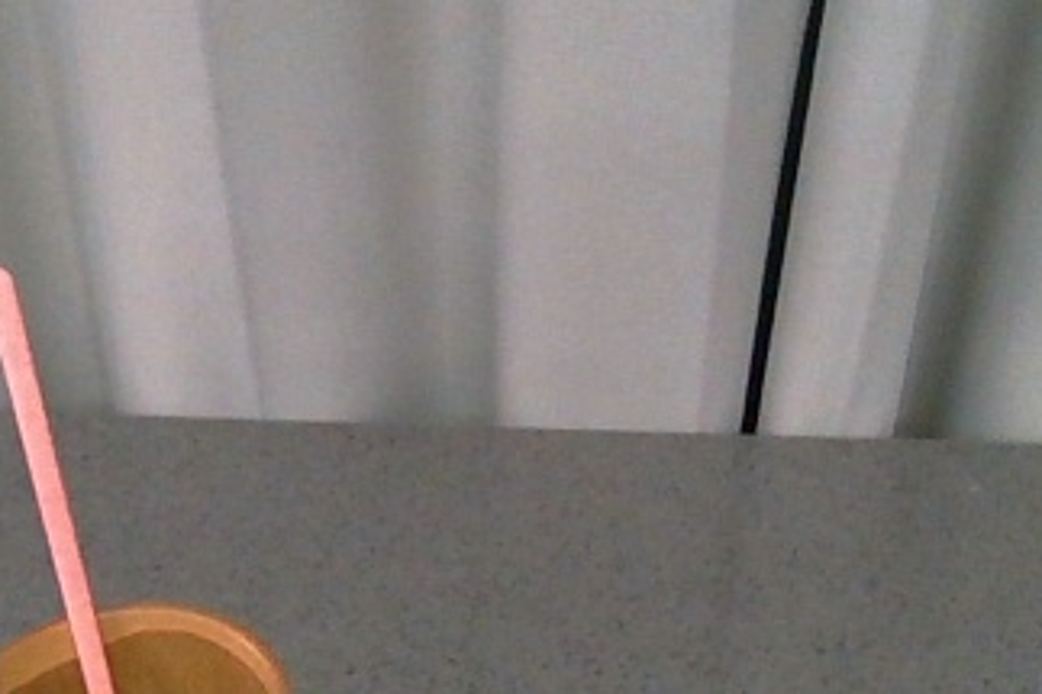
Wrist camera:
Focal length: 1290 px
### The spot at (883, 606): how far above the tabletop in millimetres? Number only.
0

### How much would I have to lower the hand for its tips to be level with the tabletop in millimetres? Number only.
278

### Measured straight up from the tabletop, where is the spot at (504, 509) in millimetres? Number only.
0

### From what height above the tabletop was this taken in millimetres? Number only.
348

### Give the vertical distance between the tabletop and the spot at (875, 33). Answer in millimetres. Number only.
197

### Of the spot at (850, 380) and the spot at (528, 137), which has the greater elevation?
spot at (528, 137)

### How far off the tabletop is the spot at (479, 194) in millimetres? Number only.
111

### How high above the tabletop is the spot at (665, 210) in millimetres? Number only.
117

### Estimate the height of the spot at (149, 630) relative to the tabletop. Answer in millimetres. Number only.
129

